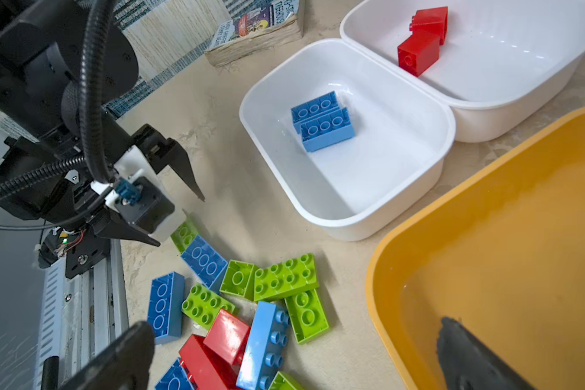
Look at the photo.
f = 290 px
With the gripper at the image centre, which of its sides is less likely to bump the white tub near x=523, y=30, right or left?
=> left
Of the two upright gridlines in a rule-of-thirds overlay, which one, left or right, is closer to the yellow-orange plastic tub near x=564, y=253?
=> right
